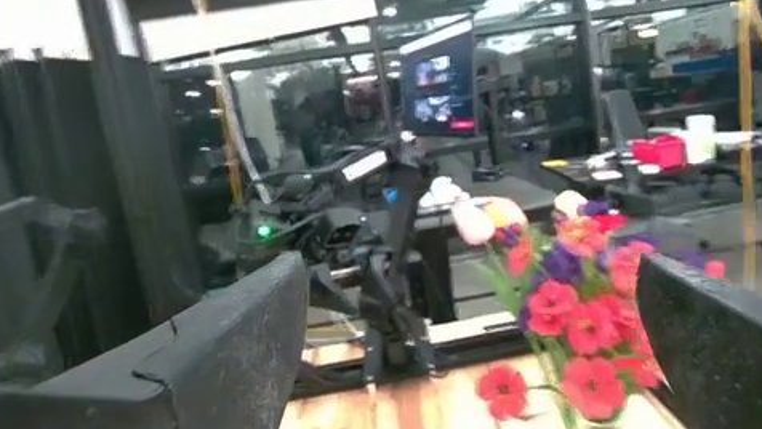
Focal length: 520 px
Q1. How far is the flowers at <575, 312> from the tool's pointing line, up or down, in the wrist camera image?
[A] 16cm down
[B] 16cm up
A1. A

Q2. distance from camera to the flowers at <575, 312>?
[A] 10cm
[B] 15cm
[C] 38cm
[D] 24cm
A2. C

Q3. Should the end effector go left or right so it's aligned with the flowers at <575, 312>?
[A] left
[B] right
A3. B

